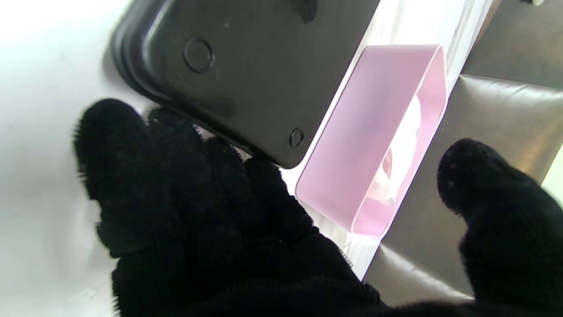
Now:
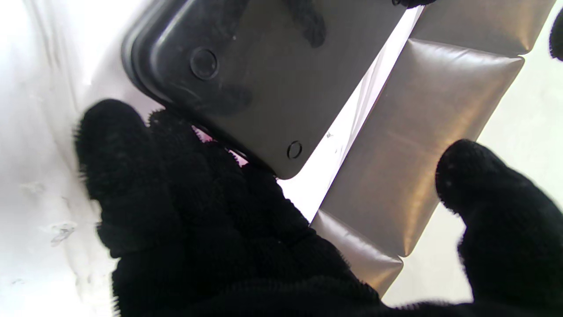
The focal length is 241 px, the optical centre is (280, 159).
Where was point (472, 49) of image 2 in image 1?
[529, 84]
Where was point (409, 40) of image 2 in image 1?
[460, 76]
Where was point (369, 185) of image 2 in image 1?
[433, 219]
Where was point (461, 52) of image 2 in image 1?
[518, 87]
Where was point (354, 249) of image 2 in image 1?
[423, 285]
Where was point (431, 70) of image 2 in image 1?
[487, 105]
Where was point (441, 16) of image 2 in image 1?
[492, 52]
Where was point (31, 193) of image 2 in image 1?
hidden
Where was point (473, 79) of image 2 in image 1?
[534, 114]
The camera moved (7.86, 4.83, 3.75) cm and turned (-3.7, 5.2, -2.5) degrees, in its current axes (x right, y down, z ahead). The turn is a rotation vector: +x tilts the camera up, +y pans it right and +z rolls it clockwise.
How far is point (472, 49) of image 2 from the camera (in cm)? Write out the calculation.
Match in image 1: (529, 84)
Lens distortion: too large to triangulate
Estimated depth ≈ 41.3 cm
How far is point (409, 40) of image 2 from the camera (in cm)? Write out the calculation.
Match in image 1: (460, 76)
Lens distortion: small
Without the rotation = (460, 76) rotated by (3.7, -5.2, 2.5) degrees = (435, 71)
Parallax in y = 71 − 40 = 31 px
Pixels from centre = 71 − 159 = -88 px
Depth = (focal length × move down − pixels from centre × move ahead) / parallax = (241 × 4.83 − (-88) × 3.75) / 31 = (1164.03 − (-330)) / 31 = 1494.03 / 31 = 48.2 cm
